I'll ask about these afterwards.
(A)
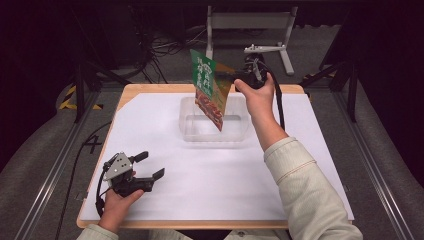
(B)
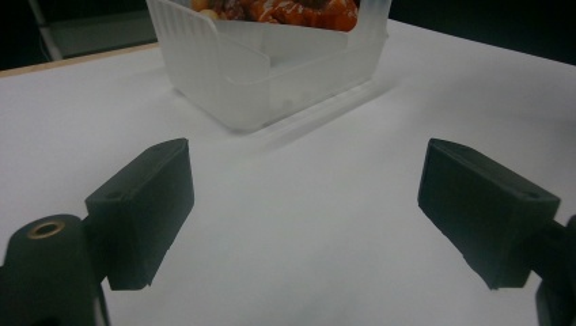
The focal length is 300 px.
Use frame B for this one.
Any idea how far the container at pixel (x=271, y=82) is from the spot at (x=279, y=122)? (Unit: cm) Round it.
5 centimeters
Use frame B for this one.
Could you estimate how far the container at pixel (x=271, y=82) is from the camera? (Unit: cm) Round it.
24 centimeters
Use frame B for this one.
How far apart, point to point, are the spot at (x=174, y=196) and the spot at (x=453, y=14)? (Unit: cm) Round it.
73 centimeters
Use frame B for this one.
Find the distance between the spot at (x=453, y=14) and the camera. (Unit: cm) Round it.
62 centimeters
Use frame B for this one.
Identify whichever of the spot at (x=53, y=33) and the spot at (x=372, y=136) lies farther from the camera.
the spot at (x=53, y=33)
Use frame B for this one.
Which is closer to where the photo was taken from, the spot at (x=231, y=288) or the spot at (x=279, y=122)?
the spot at (x=231, y=288)
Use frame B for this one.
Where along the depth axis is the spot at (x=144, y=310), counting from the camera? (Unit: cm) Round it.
14 centimeters
